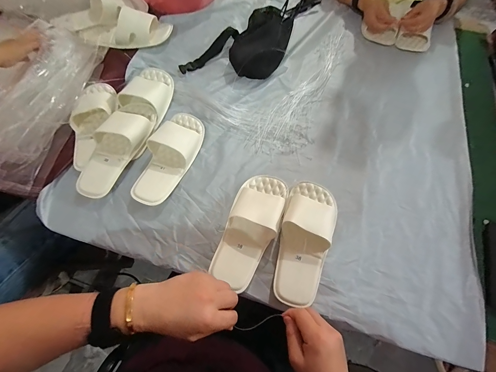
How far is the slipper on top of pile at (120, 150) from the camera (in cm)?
53.0
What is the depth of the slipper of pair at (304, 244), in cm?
45.6
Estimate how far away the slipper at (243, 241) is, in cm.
47.1
